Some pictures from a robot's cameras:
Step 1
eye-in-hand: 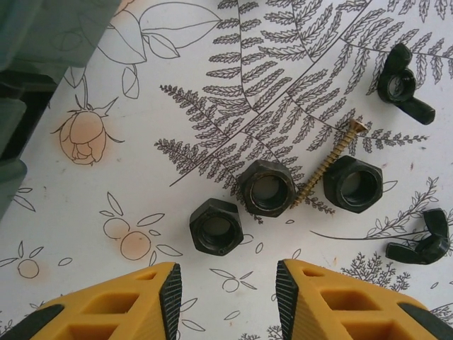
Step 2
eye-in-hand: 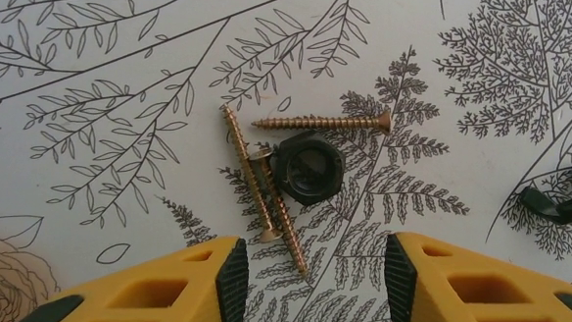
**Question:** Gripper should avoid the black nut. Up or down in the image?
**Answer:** down

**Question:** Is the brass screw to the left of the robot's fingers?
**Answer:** yes

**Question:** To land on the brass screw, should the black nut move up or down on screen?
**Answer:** down

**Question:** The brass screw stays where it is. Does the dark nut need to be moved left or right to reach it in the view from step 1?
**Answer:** right

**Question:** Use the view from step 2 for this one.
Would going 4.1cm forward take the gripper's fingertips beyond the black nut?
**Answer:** yes

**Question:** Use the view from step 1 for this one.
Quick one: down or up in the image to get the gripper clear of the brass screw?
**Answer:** down

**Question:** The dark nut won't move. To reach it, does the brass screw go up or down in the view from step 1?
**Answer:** down

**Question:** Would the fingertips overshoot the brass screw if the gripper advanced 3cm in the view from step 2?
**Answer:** yes

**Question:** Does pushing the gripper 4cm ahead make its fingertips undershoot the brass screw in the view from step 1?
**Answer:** no

